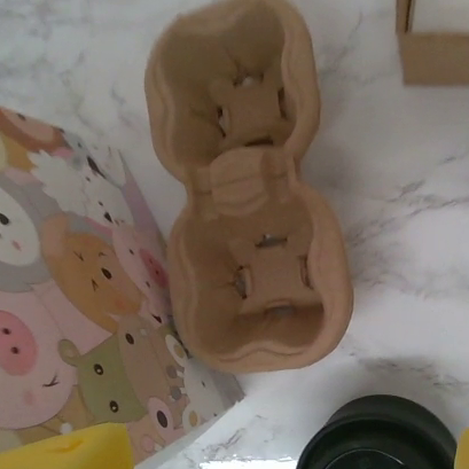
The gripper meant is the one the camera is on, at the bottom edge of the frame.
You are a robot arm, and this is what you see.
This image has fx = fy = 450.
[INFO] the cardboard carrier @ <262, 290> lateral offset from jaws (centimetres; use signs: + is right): -2.1
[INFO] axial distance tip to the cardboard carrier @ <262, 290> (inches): 7.5
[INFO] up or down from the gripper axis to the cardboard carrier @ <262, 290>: down
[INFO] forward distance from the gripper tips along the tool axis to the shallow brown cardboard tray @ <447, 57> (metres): 0.187
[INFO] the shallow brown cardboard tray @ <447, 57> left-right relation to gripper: right
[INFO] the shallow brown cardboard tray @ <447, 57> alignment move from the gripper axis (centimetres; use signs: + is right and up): [7.8, 7.7]
